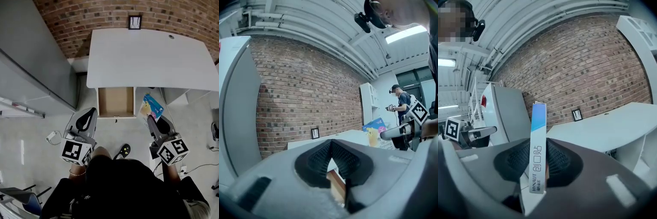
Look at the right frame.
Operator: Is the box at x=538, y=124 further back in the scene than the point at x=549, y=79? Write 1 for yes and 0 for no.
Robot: 0
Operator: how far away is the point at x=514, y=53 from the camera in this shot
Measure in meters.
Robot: 1.092 m
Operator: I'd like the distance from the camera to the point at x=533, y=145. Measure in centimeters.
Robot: 9.1 cm
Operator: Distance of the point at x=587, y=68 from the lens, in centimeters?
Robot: 71.4 cm
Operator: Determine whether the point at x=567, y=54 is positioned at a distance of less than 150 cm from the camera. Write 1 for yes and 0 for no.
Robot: 1
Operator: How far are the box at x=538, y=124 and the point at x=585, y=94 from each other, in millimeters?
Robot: 884 mm
